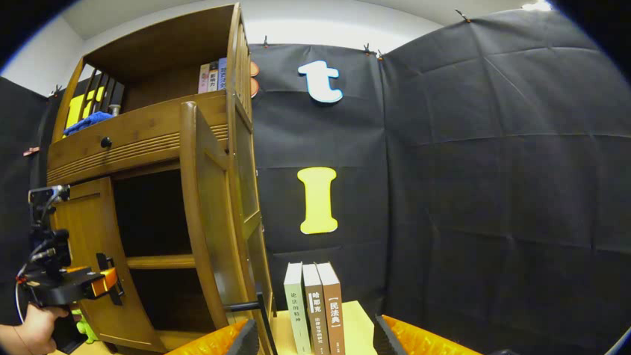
is the point at x=390, y=166 further away than 200 cm from cam
Yes or no?
No

is the point at x=328, y=128 further away than 190 cm from cam
Yes or no?
No

is the point at x=429, y=132 further away than 210 cm from cam
Yes or no?
No

